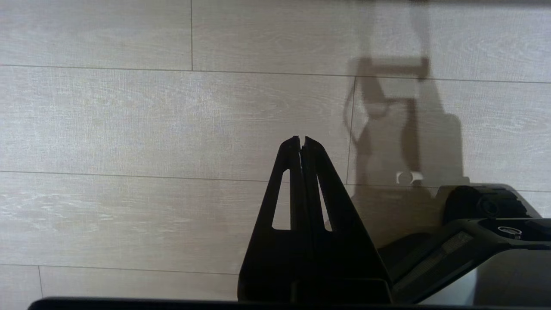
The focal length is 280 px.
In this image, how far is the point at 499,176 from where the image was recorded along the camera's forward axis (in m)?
0.51

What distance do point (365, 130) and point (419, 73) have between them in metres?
0.13

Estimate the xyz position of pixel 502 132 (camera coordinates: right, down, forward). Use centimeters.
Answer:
(40.6, -4.3, 49.9)

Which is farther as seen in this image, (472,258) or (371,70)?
(371,70)

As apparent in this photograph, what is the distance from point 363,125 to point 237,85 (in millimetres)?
237

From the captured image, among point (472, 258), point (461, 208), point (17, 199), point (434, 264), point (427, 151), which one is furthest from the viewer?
point (17, 199)

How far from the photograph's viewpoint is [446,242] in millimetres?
338

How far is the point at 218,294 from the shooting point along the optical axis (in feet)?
1.88

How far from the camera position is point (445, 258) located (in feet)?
1.04

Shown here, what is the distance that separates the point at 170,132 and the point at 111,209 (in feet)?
0.66

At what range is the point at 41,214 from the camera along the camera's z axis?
1.816 ft

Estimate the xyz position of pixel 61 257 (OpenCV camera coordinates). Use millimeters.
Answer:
(-442, 208, 569)

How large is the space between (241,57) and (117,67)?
22.3 cm

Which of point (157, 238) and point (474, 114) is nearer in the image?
point (474, 114)

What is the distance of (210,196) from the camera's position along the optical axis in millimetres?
535

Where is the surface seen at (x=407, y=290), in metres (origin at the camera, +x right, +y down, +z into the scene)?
(0.156, 0.159, 0.330)

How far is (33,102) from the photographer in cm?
51.2

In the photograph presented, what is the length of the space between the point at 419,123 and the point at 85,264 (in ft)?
2.34

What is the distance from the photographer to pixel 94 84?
1.650 feet

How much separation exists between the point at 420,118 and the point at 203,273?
1.680 feet

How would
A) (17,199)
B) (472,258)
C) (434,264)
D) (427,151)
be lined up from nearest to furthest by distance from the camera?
(472,258) → (434,264) → (427,151) → (17,199)

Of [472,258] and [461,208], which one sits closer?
[472,258]

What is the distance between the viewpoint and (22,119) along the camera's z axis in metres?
0.52
